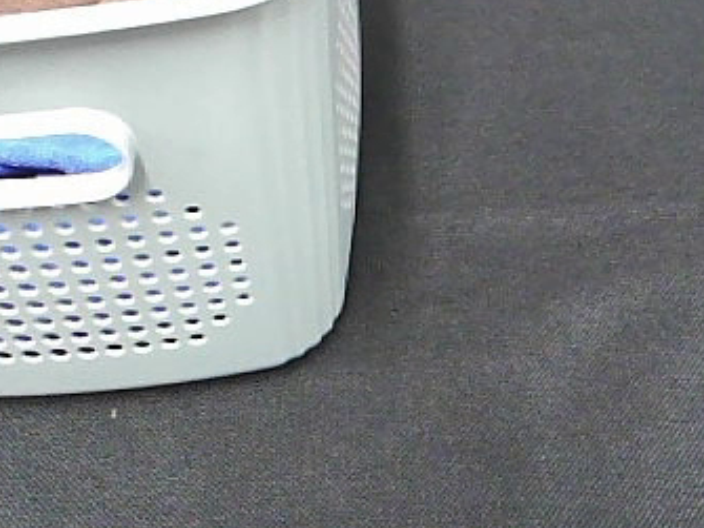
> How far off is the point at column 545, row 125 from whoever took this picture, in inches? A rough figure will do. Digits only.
20
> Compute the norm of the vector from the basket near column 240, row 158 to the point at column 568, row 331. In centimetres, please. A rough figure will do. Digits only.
18
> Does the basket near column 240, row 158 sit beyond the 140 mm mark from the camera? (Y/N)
Y
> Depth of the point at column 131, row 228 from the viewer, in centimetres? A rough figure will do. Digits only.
34
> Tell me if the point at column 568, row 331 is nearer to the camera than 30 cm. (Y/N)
N
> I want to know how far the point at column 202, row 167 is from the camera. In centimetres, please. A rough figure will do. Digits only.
33
